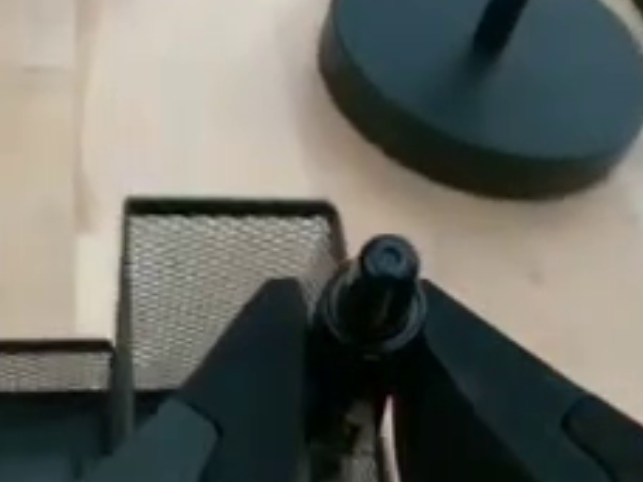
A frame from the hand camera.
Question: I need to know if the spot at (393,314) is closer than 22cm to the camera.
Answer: Yep

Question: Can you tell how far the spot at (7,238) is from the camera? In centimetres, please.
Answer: About 31.9cm.

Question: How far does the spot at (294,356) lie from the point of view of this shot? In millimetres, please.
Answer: I'd say 83mm.

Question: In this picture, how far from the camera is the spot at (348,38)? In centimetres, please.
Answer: 38.7cm or so.

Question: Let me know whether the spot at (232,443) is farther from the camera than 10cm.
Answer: Nope

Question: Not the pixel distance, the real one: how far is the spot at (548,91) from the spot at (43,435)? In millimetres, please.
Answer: My estimate is 254mm.

